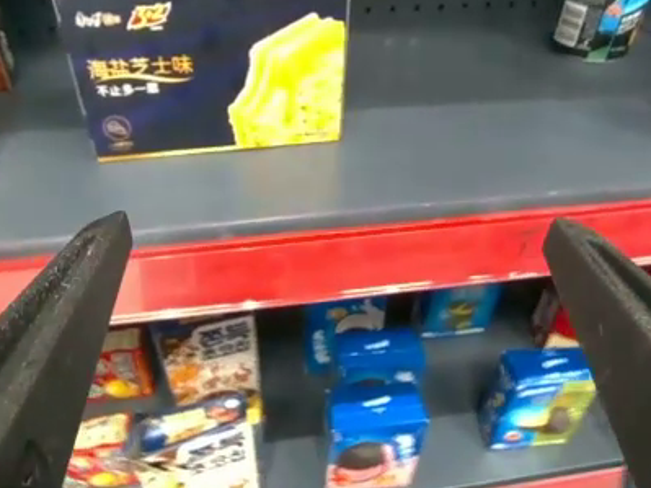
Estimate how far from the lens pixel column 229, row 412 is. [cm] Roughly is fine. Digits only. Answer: 48
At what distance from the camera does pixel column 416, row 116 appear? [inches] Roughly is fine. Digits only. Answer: 15
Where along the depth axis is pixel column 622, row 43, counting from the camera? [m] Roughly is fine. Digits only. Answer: 0.48
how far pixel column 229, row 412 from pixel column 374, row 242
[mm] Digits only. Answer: 272
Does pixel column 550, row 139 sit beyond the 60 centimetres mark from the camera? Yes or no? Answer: No
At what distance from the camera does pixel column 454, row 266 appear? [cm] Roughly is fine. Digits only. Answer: 31
